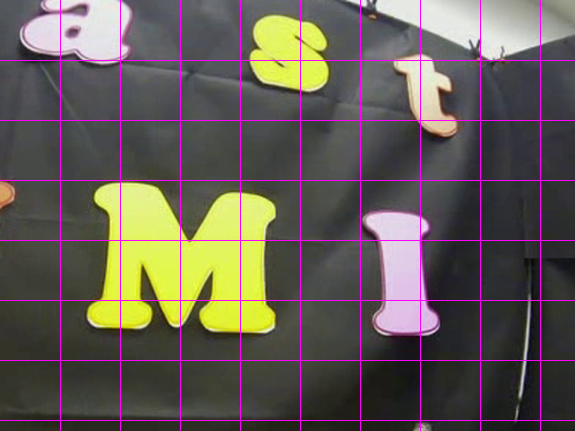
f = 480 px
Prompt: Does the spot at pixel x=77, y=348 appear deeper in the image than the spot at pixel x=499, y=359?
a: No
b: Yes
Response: a: No

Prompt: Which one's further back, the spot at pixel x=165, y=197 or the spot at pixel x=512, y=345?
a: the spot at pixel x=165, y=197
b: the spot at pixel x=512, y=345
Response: b: the spot at pixel x=512, y=345

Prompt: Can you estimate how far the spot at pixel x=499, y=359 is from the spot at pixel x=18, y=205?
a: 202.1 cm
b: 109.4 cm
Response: b: 109.4 cm

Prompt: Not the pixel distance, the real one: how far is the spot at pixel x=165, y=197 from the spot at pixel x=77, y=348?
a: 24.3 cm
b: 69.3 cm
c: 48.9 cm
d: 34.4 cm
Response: d: 34.4 cm

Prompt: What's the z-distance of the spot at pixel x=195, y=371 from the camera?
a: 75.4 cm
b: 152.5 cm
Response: a: 75.4 cm

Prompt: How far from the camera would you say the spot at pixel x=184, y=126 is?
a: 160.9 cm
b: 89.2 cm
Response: b: 89.2 cm

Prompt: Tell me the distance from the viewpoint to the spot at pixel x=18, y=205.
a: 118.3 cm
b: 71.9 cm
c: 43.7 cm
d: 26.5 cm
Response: b: 71.9 cm

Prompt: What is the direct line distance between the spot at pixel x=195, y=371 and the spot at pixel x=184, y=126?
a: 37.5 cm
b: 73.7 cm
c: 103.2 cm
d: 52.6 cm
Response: d: 52.6 cm

